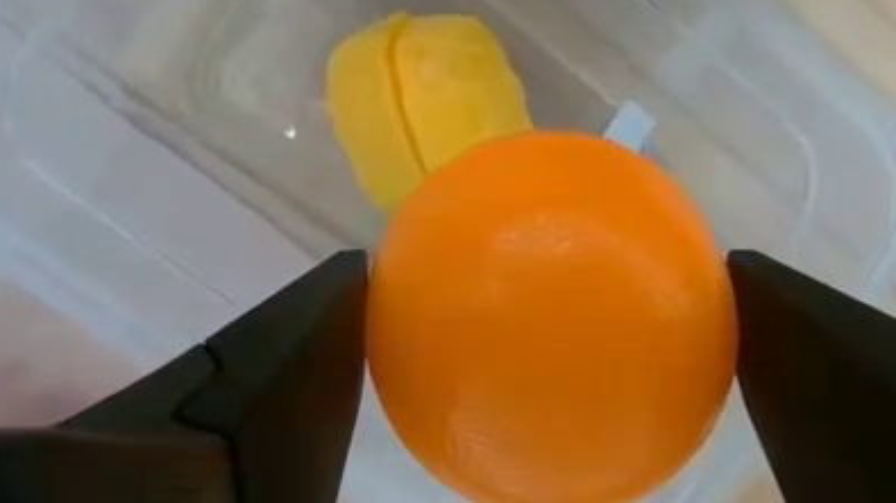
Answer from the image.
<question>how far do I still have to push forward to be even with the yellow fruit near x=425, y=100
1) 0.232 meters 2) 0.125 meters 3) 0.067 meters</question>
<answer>3</answer>
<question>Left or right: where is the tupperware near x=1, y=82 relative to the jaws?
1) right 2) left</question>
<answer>2</answer>
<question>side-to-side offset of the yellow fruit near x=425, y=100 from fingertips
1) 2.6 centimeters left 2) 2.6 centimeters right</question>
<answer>1</answer>
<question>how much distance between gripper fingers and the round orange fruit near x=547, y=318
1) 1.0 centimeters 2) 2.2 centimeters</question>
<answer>2</answer>
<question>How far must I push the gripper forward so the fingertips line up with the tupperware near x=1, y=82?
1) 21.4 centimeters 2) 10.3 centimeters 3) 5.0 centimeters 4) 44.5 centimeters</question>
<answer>2</answer>
